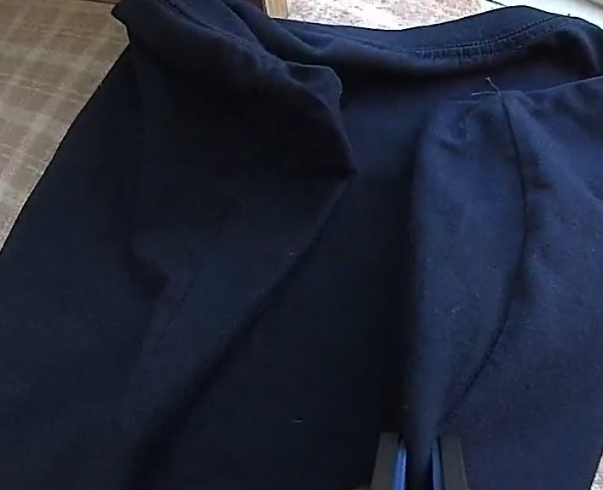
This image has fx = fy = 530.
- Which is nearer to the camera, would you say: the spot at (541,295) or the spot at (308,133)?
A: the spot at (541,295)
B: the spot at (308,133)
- A
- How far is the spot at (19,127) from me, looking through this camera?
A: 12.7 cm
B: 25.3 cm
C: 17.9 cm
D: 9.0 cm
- B
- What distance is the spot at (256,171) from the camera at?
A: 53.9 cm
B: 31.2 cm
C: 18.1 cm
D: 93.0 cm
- C
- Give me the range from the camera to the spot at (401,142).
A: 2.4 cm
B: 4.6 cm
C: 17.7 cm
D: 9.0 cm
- C
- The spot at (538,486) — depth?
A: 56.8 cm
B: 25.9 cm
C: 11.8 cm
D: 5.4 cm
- C
